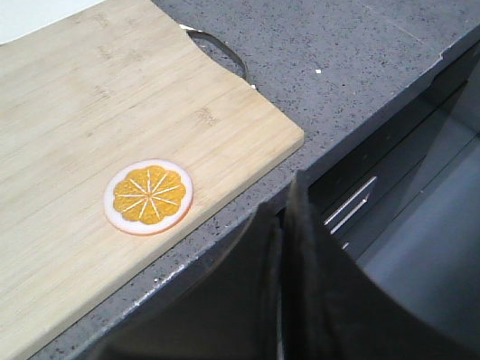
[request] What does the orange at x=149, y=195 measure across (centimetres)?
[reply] 5.9 centimetres
